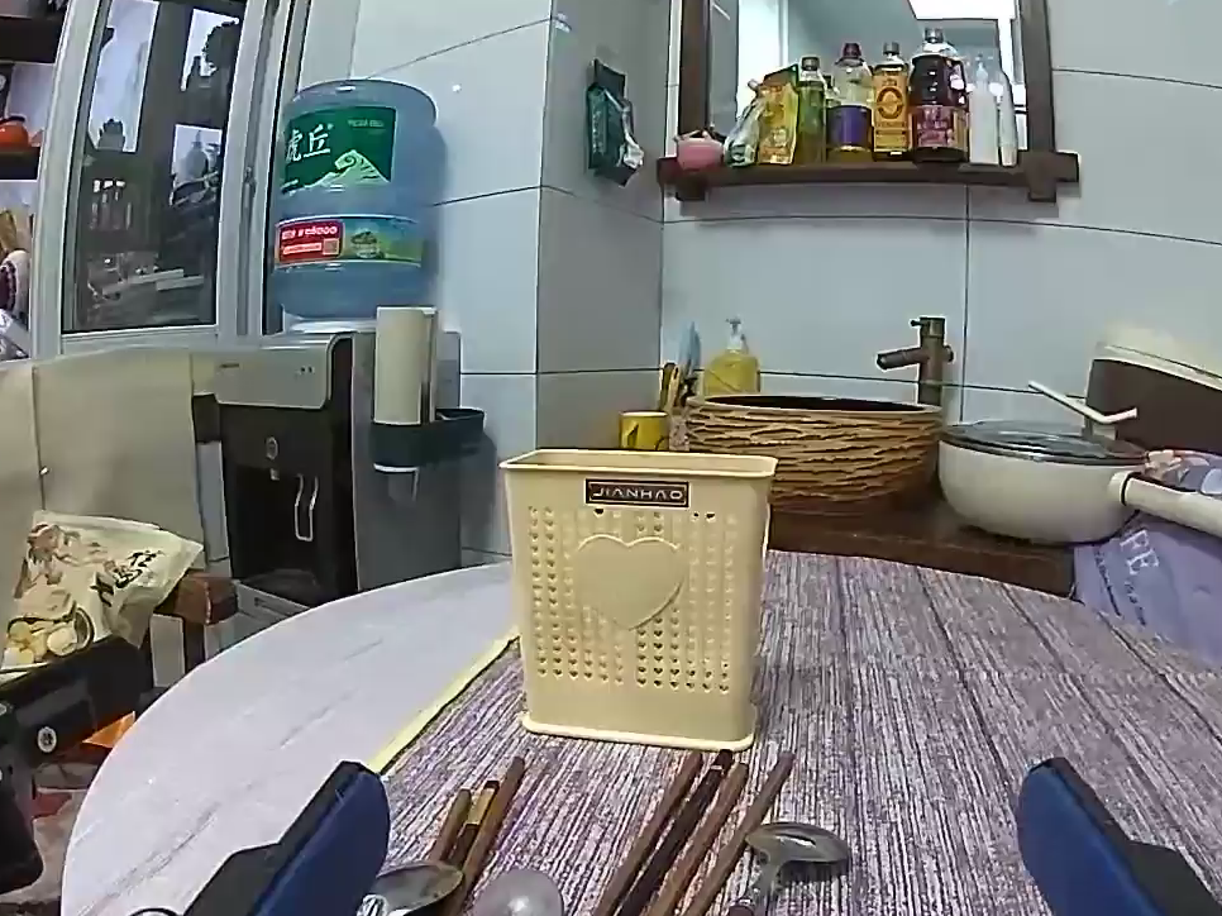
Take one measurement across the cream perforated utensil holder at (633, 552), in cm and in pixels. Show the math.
True size ≈ 13.3 cm
Edge pixels: (514, 594), (761, 603)
Apparent size = sqrt((761 - 514)^2 + (603 - 594)^2) = 247 px
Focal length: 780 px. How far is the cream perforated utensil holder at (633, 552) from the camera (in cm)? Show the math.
Depth = focal length * true size / apparent size = 780 * 13.3 / 247 = 42.0 cm
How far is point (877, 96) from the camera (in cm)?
116.5
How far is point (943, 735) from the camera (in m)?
0.433
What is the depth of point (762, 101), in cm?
125.1
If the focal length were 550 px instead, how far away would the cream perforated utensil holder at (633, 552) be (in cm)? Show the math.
Depth = focal length * true size / apparent size = 550 * 13.3 / 247 = 29.6 cm
